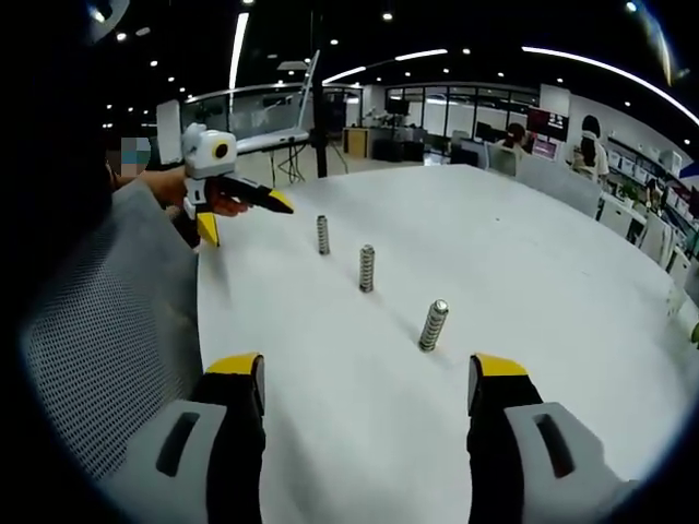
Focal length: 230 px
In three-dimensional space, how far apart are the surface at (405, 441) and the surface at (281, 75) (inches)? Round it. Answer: ~252 inches
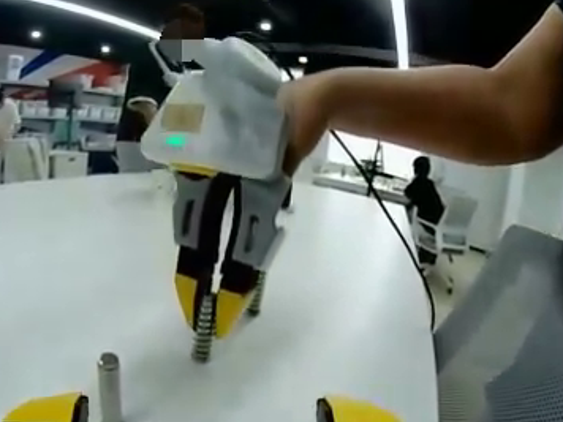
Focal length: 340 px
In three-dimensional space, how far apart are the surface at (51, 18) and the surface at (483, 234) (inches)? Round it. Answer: ~275 inches
